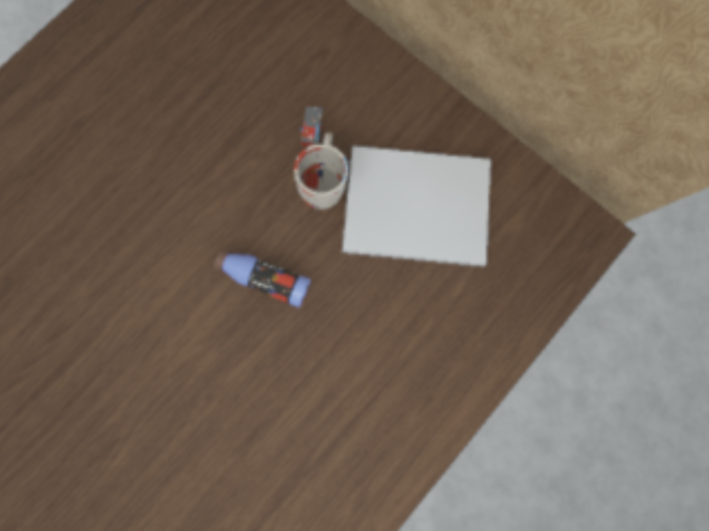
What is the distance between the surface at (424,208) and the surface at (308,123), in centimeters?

22.4

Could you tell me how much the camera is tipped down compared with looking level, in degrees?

81

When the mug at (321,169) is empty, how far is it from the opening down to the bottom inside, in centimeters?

8.7

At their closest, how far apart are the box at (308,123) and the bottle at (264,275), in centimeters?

19.5

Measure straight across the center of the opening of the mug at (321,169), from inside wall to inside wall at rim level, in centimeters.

6.8

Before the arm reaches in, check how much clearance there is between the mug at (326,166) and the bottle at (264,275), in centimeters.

10.7

